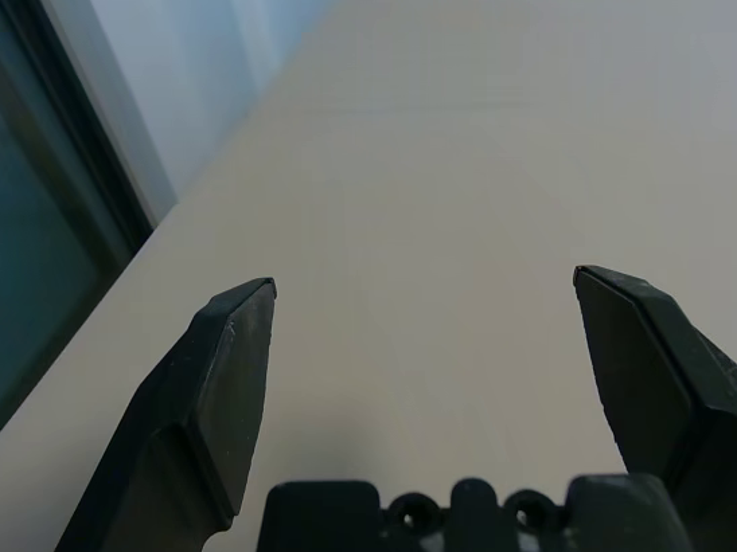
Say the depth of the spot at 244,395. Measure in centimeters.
The spot at 244,395 sits about 10.1cm away.
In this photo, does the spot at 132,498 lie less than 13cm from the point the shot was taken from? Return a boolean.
true
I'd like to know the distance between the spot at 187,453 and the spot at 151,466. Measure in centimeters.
Straight line: 0.7cm.
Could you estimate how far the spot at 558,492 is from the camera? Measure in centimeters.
Approximately 20.1cm.
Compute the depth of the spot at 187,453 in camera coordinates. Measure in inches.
3.2in, roughly.
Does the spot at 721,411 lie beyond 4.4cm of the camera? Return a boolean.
true
